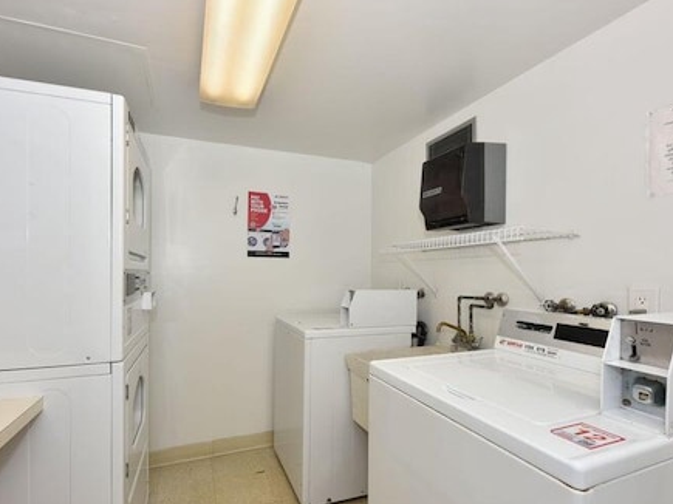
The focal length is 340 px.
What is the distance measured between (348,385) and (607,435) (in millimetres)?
1338

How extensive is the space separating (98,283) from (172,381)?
4.73 feet

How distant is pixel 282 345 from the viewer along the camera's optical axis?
2.24m

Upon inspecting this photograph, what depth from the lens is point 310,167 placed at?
2.78m

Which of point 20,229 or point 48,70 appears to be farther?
point 48,70

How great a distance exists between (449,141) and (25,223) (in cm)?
213

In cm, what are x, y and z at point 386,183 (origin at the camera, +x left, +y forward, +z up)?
(-38, 281, 55)

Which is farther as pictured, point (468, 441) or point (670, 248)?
point (670, 248)

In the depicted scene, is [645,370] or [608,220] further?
[608,220]

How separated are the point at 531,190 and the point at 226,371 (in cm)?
226

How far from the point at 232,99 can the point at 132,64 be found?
48cm

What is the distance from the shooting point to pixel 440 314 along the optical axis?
219 cm

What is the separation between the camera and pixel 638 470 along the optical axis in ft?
2.24

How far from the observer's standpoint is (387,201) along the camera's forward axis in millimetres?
2782

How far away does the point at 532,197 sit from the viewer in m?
1.66

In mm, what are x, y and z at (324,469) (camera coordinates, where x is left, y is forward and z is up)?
(84, 1854, -1253)

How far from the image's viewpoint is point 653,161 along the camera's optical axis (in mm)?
1260

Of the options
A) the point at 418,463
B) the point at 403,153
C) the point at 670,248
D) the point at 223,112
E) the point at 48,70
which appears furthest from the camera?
the point at 403,153

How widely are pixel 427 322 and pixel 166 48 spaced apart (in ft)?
6.86

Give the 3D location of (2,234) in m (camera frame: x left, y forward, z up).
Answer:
(1.12, 1.03, 0.06)

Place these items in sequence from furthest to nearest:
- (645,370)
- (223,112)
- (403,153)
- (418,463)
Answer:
(403,153)
(223,112)
(418,463)
(645,370)

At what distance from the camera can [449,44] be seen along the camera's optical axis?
151 cm

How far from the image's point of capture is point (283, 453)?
2.17 meters
